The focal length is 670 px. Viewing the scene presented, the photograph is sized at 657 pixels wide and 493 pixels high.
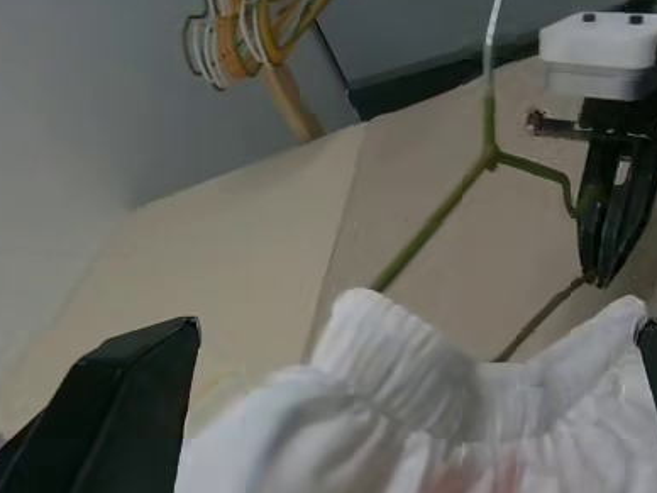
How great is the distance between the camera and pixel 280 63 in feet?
2.221

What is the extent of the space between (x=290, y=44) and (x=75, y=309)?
387 millimetres

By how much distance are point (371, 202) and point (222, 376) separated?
0.725 feet

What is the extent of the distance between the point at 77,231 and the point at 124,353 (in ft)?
2.599

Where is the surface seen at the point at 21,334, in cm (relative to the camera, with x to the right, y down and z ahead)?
(-32.9, 9.5, 71.8)

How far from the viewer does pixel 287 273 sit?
0.614 m

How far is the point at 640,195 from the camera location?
32.1 centimetres

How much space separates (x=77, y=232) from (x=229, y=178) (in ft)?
0.643

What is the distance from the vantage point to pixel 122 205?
89.9cm

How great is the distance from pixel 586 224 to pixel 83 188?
0.675 metres

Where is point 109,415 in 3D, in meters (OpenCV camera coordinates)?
(-0.023, 0.018, 0.069)

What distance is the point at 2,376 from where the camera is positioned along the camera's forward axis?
68.5 centimetres

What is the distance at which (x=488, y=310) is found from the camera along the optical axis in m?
0.446

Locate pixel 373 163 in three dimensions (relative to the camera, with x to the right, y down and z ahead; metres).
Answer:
(0.047, -0.085, 0.703)

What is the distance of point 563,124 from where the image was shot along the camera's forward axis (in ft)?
1.127

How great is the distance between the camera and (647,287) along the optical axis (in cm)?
39.3

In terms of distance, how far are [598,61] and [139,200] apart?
748 mm

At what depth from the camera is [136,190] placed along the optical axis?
92.8 centimetres
